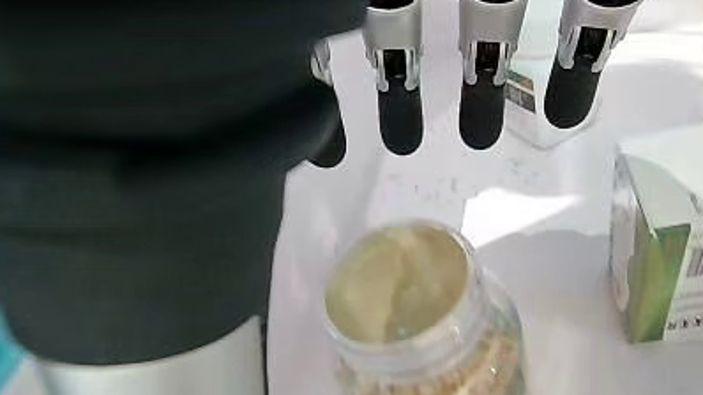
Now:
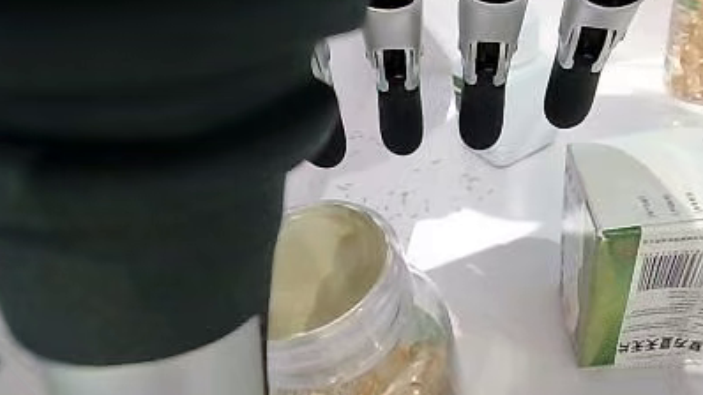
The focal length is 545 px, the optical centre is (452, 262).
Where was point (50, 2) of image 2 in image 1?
on the gripper
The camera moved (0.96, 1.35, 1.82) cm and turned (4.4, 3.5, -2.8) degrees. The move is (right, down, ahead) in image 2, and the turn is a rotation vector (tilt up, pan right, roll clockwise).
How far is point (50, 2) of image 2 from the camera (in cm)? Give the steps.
Match in image 1: it moves with the camera, so can't triangulate
Depth ≈ 4.0 cm
